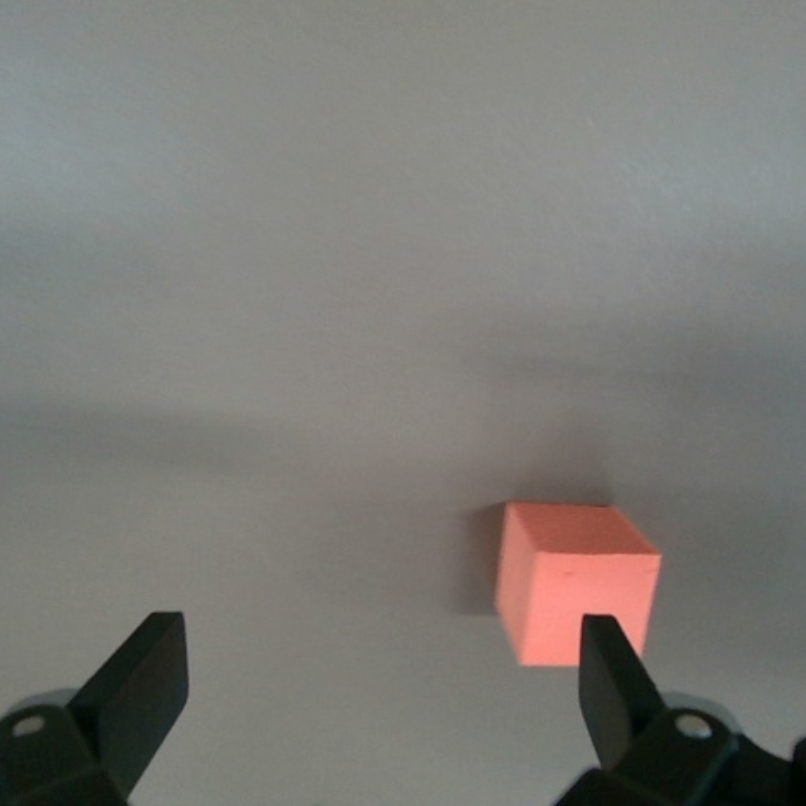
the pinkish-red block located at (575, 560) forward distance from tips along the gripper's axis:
13.8 cm
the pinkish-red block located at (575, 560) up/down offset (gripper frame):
Down 2.3 cm
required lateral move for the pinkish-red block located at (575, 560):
Right
